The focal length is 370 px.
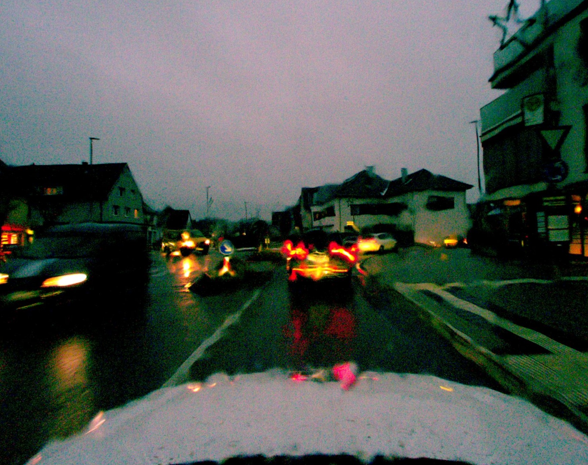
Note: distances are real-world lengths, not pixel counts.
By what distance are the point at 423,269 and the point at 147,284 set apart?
9316 mm

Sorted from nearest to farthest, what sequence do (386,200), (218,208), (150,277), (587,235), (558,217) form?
(150,277) → (218,208) → (587,235) → (558,217) → (386,200)

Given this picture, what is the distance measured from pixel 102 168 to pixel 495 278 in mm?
26100

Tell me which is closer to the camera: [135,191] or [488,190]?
[488,190]

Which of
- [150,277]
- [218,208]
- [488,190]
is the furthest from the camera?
[488,190]

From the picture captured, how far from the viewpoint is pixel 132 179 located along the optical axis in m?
57.1

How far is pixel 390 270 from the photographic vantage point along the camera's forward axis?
13680 millimetres

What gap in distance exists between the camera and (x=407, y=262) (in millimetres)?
16428

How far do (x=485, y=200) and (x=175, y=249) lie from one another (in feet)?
70.8

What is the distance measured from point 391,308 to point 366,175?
56.7 metres

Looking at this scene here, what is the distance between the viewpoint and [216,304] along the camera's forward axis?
805 centimetres

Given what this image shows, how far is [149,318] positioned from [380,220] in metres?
51.4

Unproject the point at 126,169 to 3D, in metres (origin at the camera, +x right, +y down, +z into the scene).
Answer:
(-24.65, -9.20, 55.72)

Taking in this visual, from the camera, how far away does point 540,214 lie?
15.5m

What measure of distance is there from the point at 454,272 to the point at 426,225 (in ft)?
125

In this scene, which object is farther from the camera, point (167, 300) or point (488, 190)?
point (488, 190)

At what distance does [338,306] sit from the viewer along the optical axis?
766 centimetres

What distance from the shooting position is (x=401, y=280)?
401 inches

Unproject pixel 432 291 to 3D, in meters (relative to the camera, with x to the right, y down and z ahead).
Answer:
(3.15, 1.32, 8.25)

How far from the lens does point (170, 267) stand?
16903 mm

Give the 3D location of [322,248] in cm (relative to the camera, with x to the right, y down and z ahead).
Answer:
(76, 42, 964)

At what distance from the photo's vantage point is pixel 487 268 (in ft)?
40.4

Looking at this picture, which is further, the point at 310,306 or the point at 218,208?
the point at 218,208
